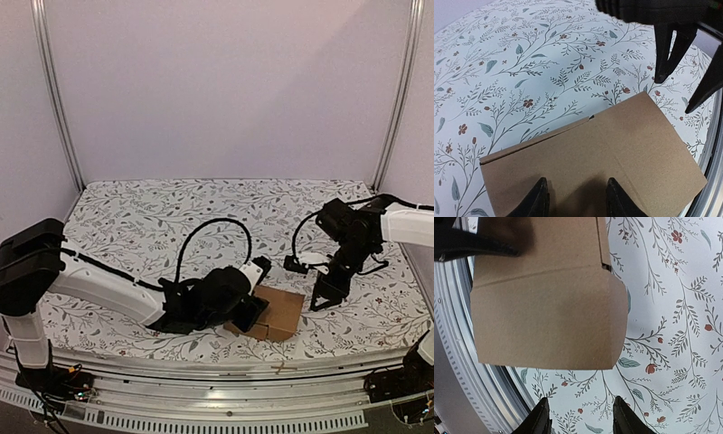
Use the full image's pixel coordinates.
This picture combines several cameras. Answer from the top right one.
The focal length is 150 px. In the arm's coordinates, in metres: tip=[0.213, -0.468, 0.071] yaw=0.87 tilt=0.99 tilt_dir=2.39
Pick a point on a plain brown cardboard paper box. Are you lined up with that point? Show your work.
Plain brown cardboard paper box: pixel (623, 145)
Spot straight below the gripper: (577, 186)
Error right in the image ≈ 0.035 m
Error up in the image ≈ 0.030 m
Image right, in the arm's axes = (cos(yaw), sin(yaw)) = (cos(0.87), sin(0.87)) = (0.645, 0.764)
Image up, in the arm's axes = (-sin(yaw), cos(yaw)) = (-0.764, 0.645)
Move = error right × image right + error up × image up = 0.035 × (0.645, 0.764) + 0.030 × (-0.764, 0.645) = (0.000, 0.046) m
Goal = tip + move = (0.213, -0.468) + (0.000, 0.046) = (0.213, -0.422) m
Distance to move = √(0.000² + 0.046²) = 0.046 m
Lined up (within 0.02 m)? 0.046 ≥ 0.02, so no
